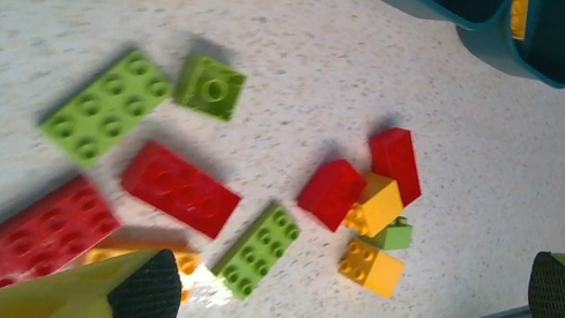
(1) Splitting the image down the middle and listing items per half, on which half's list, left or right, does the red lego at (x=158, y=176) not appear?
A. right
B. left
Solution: A
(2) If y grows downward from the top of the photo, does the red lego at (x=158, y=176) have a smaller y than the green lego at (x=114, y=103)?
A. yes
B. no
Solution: B
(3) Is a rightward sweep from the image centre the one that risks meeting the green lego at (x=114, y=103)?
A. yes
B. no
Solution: B
